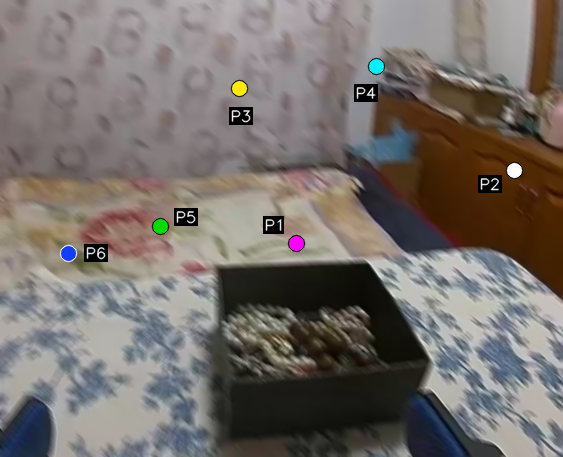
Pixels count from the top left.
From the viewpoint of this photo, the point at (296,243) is 3.7 feet away.
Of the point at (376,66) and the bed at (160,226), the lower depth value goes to the bed at (160,226).
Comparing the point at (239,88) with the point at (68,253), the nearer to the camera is the point at (68,253).
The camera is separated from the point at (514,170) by 4.9 feet.
